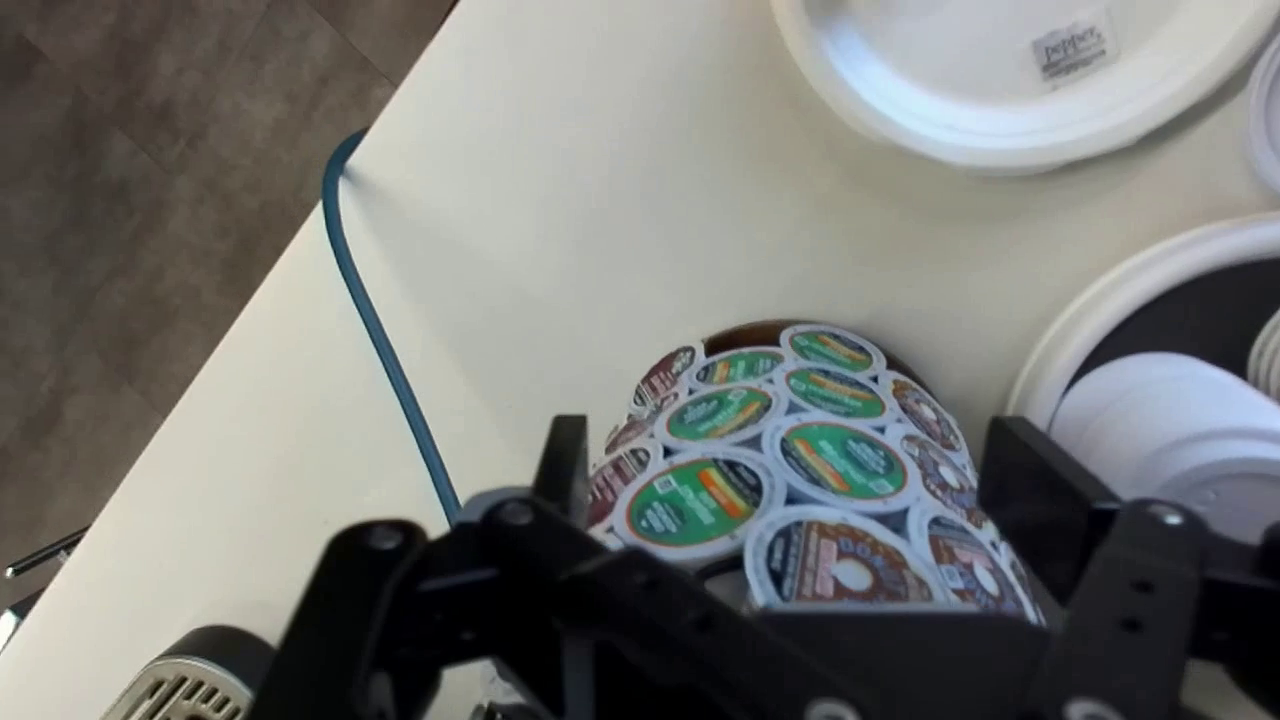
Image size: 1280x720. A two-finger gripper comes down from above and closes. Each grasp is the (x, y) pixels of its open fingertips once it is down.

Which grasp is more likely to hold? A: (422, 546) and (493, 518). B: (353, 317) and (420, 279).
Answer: B

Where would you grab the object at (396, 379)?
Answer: [[384, 380], [420, 278]]

